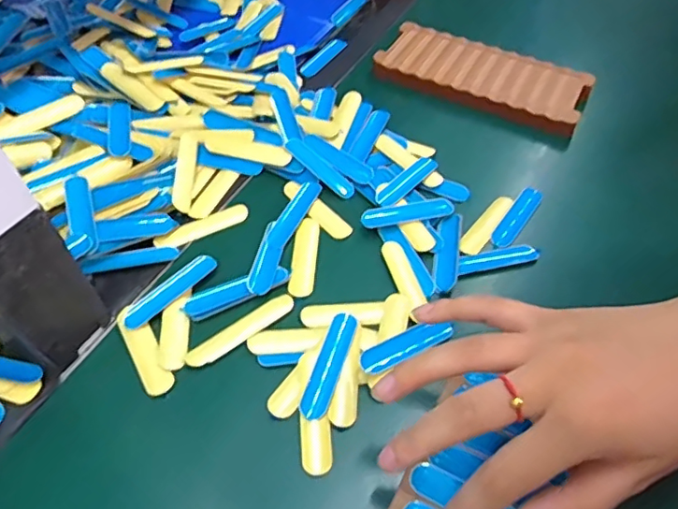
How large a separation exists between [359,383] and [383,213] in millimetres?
119

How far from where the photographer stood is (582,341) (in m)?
0.224

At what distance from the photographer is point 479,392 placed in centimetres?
21.4

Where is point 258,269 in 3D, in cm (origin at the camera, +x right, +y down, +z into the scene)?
(-4.9, 0.9, 33.6)

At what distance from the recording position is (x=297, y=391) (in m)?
0.286

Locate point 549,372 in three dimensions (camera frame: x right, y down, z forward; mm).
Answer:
(83, 47, 214)

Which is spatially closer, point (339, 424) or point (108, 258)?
point (339, 424)

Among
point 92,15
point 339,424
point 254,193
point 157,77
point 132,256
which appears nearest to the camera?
point 339,424

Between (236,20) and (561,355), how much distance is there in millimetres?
450

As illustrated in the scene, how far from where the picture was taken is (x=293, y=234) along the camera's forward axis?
1.182 ft

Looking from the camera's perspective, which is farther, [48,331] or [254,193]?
[254,193]

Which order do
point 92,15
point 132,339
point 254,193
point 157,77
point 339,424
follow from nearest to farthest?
point 339,424 → point 132,339 → point 254,193 → point 157,77 → point 92,15

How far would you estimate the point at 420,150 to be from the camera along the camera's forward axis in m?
0.408

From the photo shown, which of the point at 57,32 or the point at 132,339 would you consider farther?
the point at 57,32

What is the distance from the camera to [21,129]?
15.58 inches

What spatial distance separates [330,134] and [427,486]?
0.841 feet

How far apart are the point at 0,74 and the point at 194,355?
11.29 inches

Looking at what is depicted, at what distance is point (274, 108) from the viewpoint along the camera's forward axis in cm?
40.4

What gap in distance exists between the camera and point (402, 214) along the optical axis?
0.362 meters

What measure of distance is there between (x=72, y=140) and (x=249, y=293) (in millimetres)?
185

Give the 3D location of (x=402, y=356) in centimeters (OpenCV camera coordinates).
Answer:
(3.4, 5.3, 28.6)

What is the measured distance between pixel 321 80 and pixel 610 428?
360 mm

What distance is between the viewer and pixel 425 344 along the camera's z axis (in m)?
0.283
